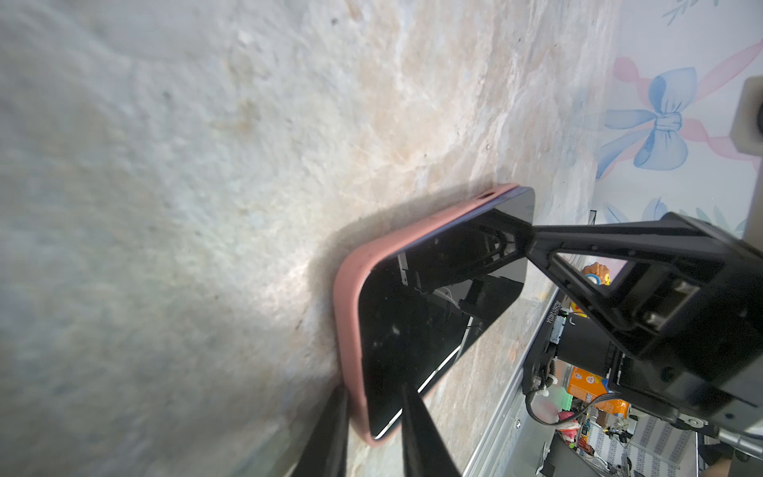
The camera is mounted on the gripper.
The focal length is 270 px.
- Tell me how to nudge the arm so it's aiming right at the pink case at (351, 297). Use cm. Use a full sentence.
- For a straight-on approach to the pink case at (351, 297), shift the end effector 0.6 cm left and 4.0 cm up.
- Guess how far the pink case at (351, 297) is from the lens. Use cm. Use a full sentence.
- The pink case at (351, 297) appears at a camera distance of 7.8 cm.
